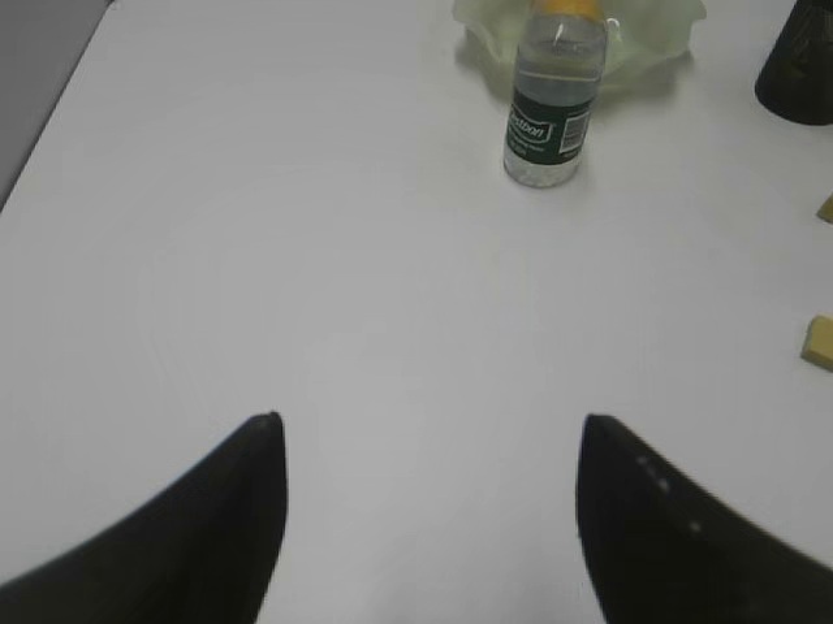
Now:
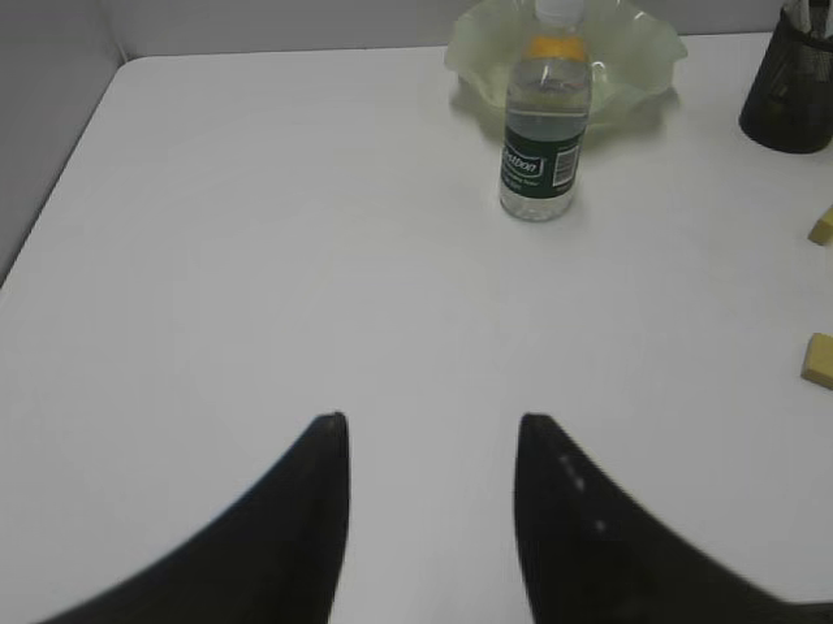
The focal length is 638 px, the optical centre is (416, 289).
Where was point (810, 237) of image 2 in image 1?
[819, 214]
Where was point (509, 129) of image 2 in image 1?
[517, 91]
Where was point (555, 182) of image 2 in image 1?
[562, 148]
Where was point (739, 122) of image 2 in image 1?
[755, 89]
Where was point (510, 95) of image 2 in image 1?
[521, 55]
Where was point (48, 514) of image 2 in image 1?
[37, 474]
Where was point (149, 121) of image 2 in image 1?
[140, 65]
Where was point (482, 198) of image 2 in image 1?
[485, 161]
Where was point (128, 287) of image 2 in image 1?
[118, 243]
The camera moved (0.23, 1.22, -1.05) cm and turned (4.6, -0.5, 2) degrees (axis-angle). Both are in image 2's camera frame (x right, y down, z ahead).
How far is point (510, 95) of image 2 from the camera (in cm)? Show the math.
Match in image 1: (521, 55)
Lens distortion: small
Without the rotation = (521, 55) rotated by (-4.6, 0.5, -2) degrees = (517, 108)
Disparity in y = 108 - 95 = 13 px
Pixels from centre = 108 - 289 = -181 px
Depth = (focal length * move down - pixels from centre * move ahead) / disparity = (638 * 1.22 - (-181) * (-1.05)) / 13 = (778.36 - 190.05) / 13 = 588.31 / 13 = 45.3 cm
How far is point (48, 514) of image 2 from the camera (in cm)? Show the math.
Match in image 1: (37, 474)
Lens distortion: small
Without the rotation = (37, 474) rotated by (-4.6, 0.5, -2) degrees = (42, 543)
Disparity in y = 543 - 514 = 29 px
Pixels from centre = 543 - 289 = 254 px
Depth = (focal length * move down - pixels from centre * move ahead) / disparity = (638 * 1.22 - 254 * (-1.05)) / 29 = (778.36 - (-266.7)) / 29 = 1045.06 / 29 = 36.0 cm
